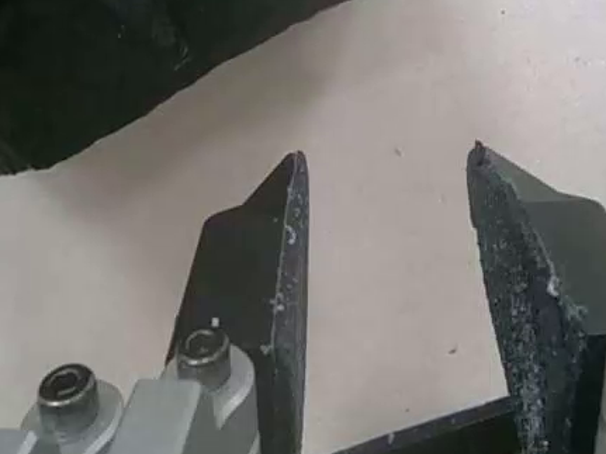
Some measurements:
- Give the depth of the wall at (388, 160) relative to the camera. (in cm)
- 41.4 cm.
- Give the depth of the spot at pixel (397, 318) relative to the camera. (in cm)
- 49.2 cm.
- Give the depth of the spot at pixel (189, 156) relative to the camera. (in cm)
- 41.2 cm.
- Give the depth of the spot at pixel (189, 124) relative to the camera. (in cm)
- 40.0 cm.
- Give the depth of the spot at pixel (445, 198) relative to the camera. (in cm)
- 43.1 cm.
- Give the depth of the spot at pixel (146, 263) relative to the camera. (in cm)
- 46.0 cm.
